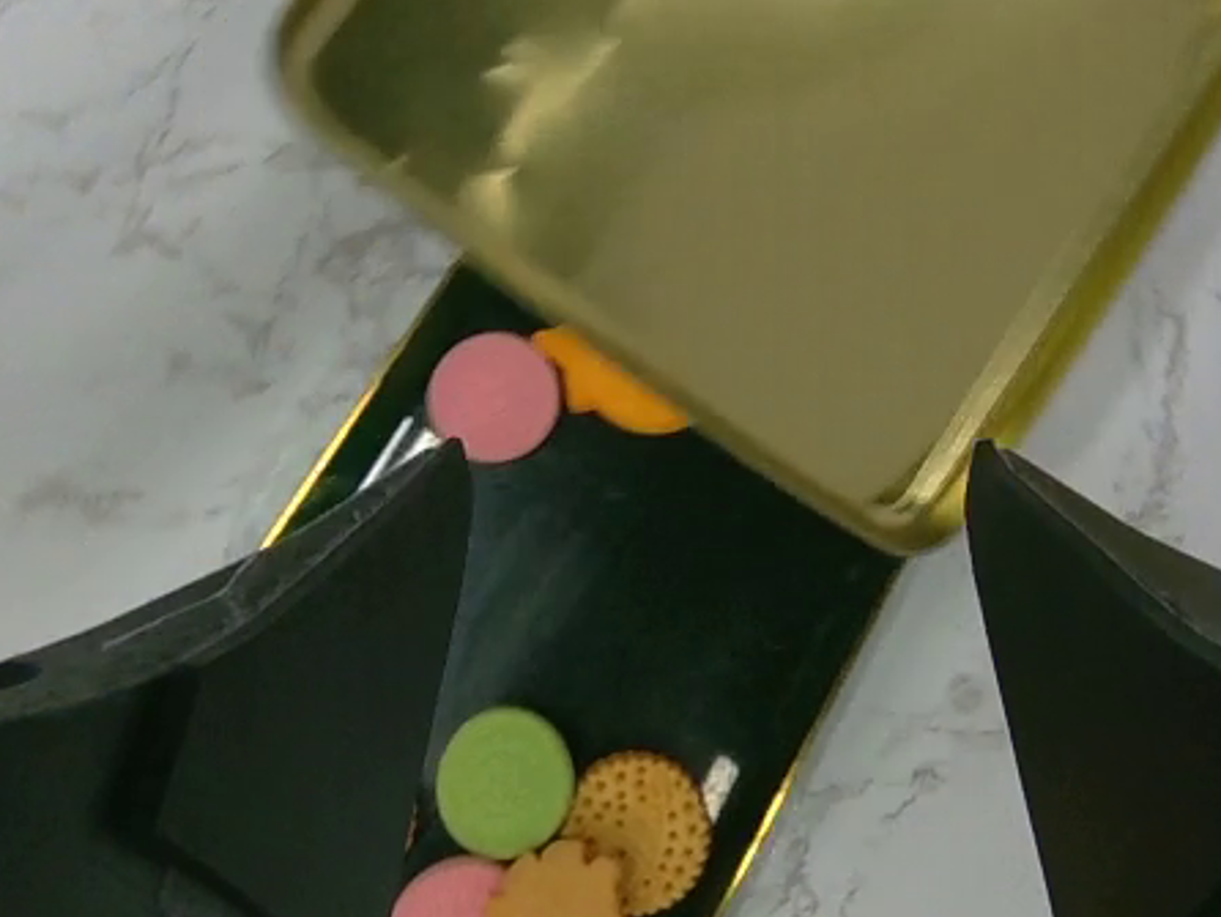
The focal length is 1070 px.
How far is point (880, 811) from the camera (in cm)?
35.5
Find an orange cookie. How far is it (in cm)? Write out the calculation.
Pixel: (636, 806)
Edge pixels: (596, 765), (692, 888)
Span in the image = sqrt((692 - 596)**2 + (888 - 765)**2) = 156 px
Physical span ~ 4.8 cm
Depth = focal length * physical span / span in the image = 1070 * 4.8 / 156 = 32.9 cm
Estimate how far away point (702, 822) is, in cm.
33.6
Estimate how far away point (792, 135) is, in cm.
23.1
